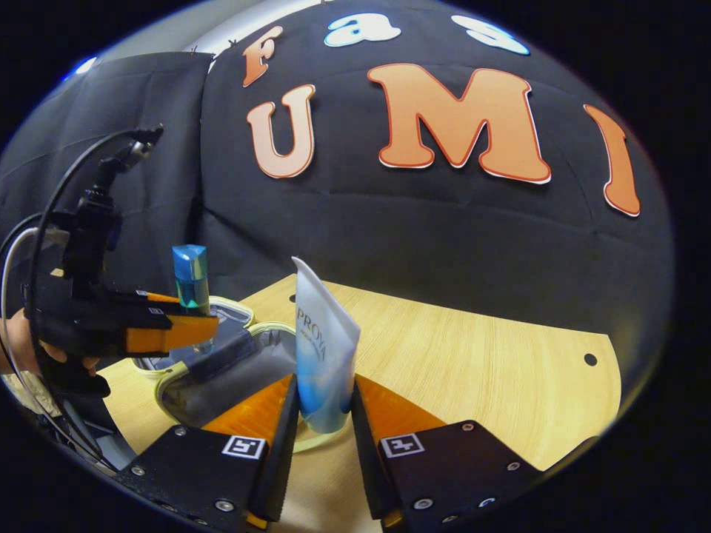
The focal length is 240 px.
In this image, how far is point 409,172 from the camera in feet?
1.51

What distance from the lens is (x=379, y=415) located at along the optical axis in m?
0.09

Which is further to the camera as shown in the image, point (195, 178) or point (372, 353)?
point (195, 178)

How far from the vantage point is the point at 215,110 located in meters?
0.61

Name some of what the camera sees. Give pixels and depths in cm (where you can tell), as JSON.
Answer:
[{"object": "white-and-blue tube", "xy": [323, 348], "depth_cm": 9.8}, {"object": "suitcase", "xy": [227, 370], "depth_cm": 35.4}, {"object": "bottle", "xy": [192, 278]}]

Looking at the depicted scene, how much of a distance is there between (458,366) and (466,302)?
217 mm

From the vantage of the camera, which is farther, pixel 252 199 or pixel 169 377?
pixel 252 199

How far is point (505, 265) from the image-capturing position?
0.46 metres

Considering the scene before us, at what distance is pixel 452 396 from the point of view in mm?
332

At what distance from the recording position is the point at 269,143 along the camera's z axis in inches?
22.47

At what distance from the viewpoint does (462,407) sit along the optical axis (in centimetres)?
30.4

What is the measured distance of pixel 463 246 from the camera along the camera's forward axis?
49.2cm

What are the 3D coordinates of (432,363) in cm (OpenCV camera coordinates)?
(16.1, 21.6, 41.9)

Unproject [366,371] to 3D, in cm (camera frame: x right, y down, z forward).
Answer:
(2.6, 22.6, 40.9)

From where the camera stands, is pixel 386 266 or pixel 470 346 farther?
pixel 386 266

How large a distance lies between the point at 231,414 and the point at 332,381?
0.05 metres

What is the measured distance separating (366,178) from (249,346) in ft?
1.59

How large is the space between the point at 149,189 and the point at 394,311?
91.3 cm
